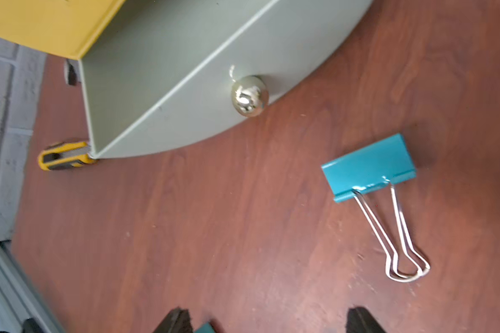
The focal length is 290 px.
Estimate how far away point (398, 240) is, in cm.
17.8
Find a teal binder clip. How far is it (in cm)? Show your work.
Position in the image: (374, 167)
Opposite edges: (360, 149), (413, 280)
Span in the image = sqrt((413 - 360)^2 + (280 - 149)^2) = 141 px
Physical span ≈ 8.1 cm
Depth = focal length * physical span / span in the image = 290 * 8.1 / 141 = 16.7 cm
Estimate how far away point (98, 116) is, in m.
0.193
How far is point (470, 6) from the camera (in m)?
0.165
